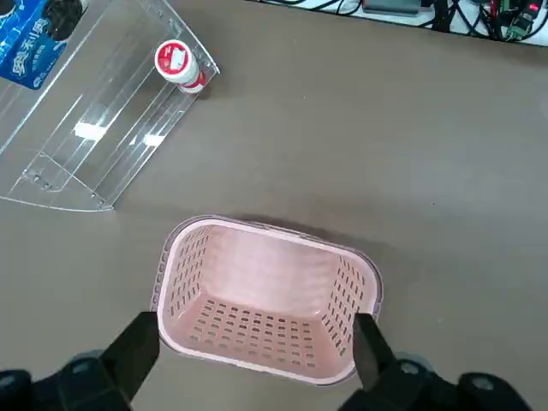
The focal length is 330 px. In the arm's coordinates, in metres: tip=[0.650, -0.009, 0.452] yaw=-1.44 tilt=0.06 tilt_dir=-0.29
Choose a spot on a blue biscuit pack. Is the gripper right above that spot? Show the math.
Blue biscuit pack: pixel (37, 27)
Going straight down, the gripper lands at: (268, 232)
Error right in the picture ≈ -0.234 m
Error up in the picture ≈ 0.225 m
Picture right, in the arm's axes = (cos(yaw), sin(yaw)) = (cos(-1.44), sin(-1.44)) = (0.130, -0.991)
Picture up, in the arm's axes = (-sin(yaw), cos(yaw)) = (0.991, 0.130)
Move = error right × picture right + error up × picture up = -0.234 × (0.130, -0.991) + 0.225 × (0.991, 0.130) = (0.193, 0.261) m
New position = tip + move = (0.650, -0.009) + (0.193, 0.261) = (0.843, 0.252) m
Length of the move = √(0.193² + 0.261²) = 0.325 m
Lined up (within 0.02 m)? 0.325 ≥ 0.02, so no
